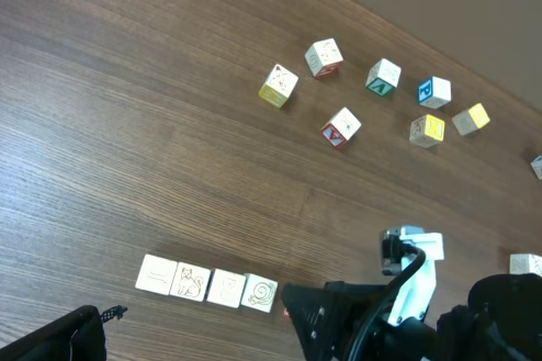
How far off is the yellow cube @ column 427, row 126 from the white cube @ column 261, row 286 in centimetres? Around 29.2 cm
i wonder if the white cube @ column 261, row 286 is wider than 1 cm Yep
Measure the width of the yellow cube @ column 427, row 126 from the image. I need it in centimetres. Around 4.1 cm
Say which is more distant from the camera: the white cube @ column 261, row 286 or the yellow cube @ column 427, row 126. The yellow cube
